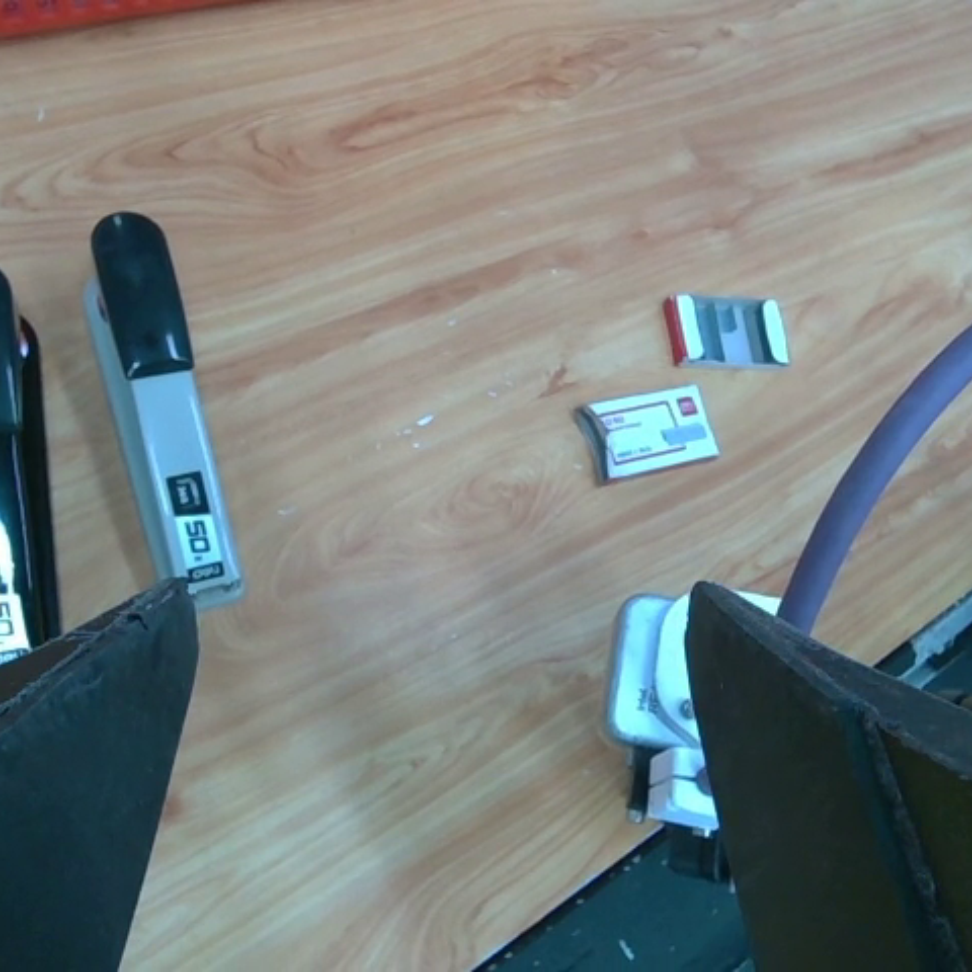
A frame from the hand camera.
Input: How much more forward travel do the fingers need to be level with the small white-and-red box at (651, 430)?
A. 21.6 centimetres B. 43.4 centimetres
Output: A
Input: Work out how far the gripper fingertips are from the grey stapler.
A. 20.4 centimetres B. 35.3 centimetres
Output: A
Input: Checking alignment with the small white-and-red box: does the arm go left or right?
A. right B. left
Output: A
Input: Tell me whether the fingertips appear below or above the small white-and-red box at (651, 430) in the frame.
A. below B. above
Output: A
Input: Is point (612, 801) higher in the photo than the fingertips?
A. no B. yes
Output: A
